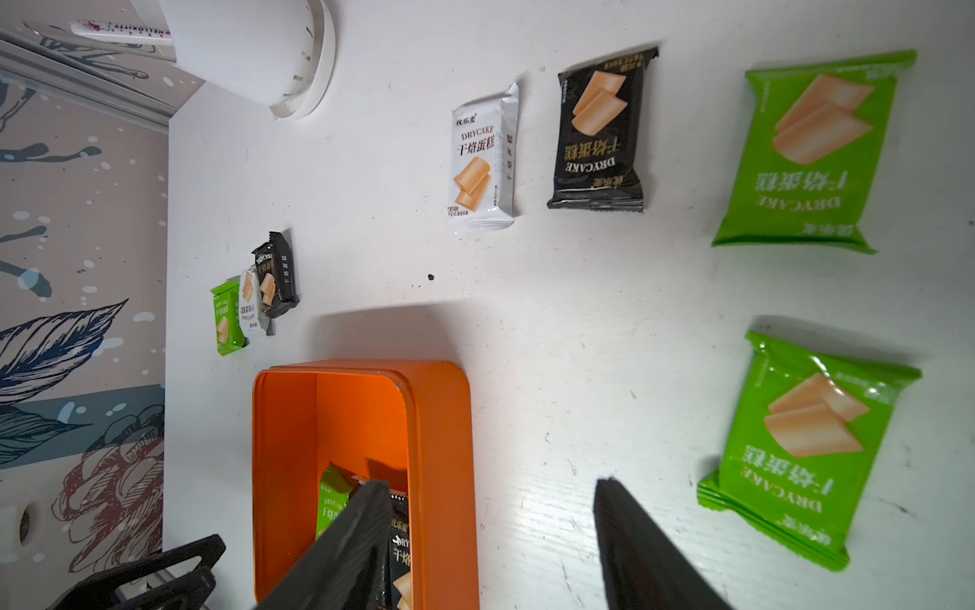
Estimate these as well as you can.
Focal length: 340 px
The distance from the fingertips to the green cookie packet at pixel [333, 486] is 0.246 metres.
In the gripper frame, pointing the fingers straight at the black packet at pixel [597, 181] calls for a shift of 0.057 metres to the right and 0.060 metres up.
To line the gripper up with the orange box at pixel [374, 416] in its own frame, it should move 0.099 metres to the left and 0.122 metres down.
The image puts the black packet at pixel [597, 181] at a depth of 0.184 metres.
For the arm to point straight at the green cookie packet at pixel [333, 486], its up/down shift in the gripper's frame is 0.166 metres down.
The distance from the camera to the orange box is 0.290 metres.
